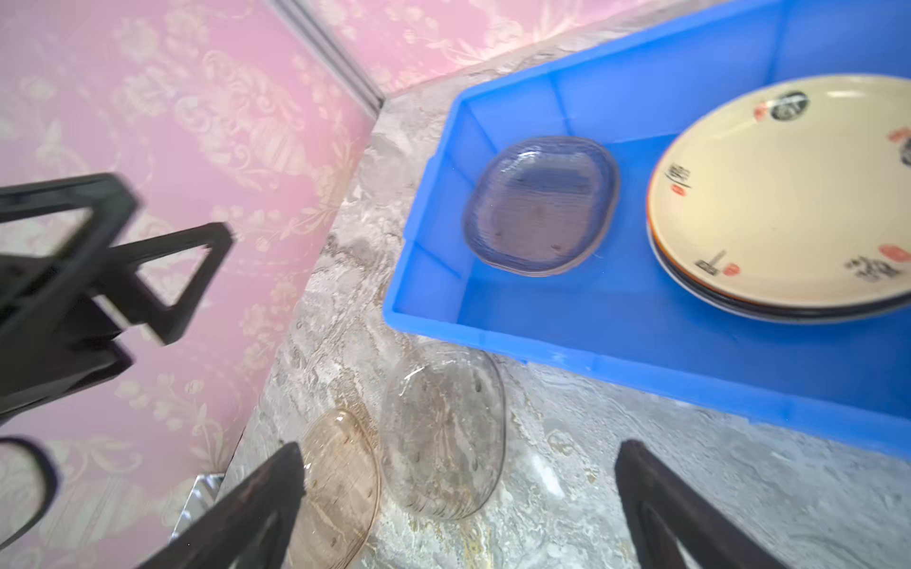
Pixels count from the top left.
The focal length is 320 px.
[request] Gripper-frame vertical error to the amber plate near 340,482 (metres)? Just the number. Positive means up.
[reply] -0.26
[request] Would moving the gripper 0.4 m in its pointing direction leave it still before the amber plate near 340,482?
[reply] nope
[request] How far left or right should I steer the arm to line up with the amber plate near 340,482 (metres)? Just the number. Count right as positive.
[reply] -0.13
